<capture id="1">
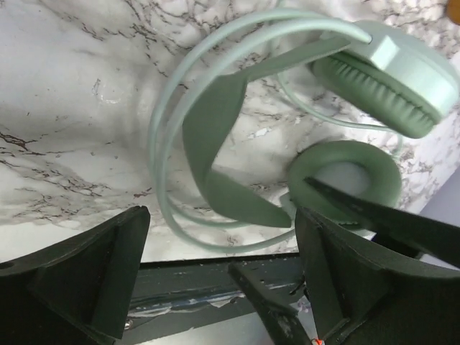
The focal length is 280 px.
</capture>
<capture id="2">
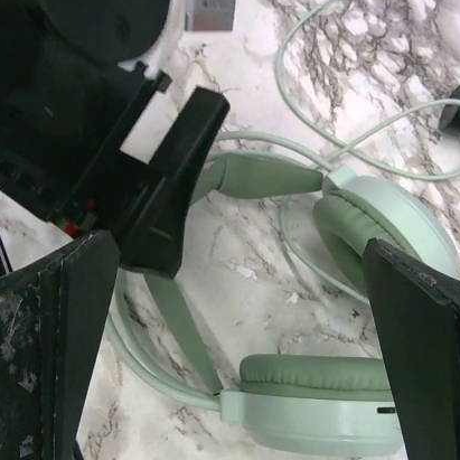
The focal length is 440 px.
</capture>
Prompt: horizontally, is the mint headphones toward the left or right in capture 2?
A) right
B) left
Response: A

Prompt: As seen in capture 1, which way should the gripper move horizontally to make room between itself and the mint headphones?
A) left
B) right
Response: A

